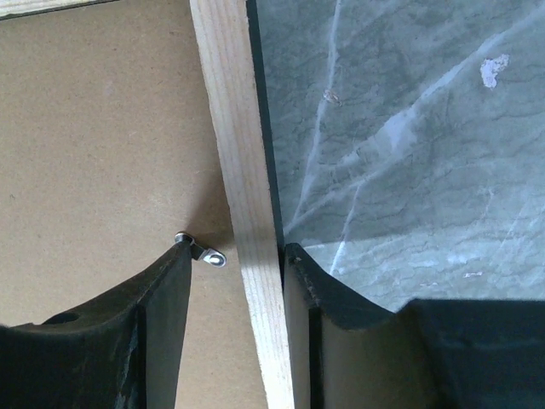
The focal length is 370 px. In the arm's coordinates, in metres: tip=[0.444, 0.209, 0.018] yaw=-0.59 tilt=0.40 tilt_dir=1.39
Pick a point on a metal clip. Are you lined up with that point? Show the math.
Metal clip: pixel (209, 254)
Where the gripper would land: (239, 249)
Offset right in the image ≈ -0.015 m
Offset up in the image ≈ -0.009 m
Image right, in the arm's axes = (cos(yaw), sin(yaw)) = (cos(-0.59), sin(-0.59)) = (0.831, -0.556)
Image up, in the arm's axes = (-sin(yaw), cos(yaw)) = (0.556, 0.831)
Move = offset right × image right + offset up × image up = -0.015 × (0.831, -0.556) + (-0.009) × (0.556, 0.831) = (-0.017, 0.001) m
New position = tip + move = (0.444, 0.209) + (-0.017, 0.001) = (0.427, 0.210) m
Length of the move = √((-0.017)² + 0.001²) = 0.017 m
Lined up (within 0.02 m)? 0.017 < 0.02, so yes
